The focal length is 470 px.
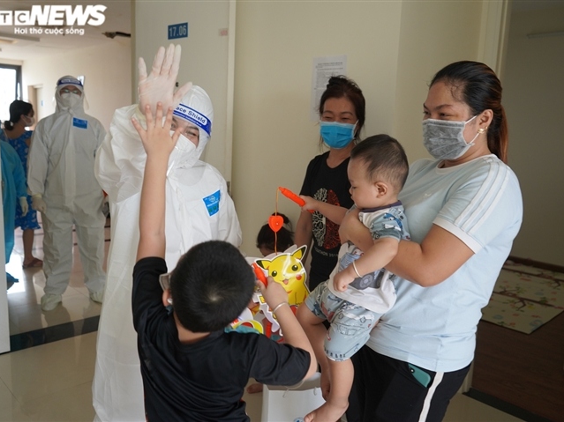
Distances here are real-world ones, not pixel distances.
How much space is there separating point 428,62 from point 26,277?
3.96 meters

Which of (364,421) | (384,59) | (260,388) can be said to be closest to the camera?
(364,421)

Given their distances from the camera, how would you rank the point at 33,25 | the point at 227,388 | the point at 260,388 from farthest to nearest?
the point at 33,25 > the point at 260,388 > the point at 227,388

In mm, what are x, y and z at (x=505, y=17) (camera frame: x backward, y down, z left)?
(-2446, -1007, -1158)

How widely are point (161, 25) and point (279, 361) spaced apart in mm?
2686

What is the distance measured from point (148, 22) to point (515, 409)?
3251 millimetres

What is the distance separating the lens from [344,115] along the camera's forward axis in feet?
6.68

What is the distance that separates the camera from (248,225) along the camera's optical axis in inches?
114

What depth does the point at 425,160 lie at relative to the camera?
1.44 metres

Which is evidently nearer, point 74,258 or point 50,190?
point 50,190

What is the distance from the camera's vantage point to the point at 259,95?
8.99ft

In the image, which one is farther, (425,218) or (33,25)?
(33,25)

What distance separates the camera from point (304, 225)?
2.22 m

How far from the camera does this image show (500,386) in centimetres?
280

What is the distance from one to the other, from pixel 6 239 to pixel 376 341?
3797 mm

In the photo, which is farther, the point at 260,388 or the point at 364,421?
the point at 260,388

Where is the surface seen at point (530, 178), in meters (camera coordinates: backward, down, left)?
(-5.42, -0.38, -2.85)

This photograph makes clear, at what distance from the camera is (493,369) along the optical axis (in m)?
3.02

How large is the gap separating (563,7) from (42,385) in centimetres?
585

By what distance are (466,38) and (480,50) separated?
0.11 metres

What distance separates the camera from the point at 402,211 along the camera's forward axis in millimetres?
1255

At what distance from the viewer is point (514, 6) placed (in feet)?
16.9

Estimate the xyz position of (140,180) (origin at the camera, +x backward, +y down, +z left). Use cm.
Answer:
(-156, -10, 47)
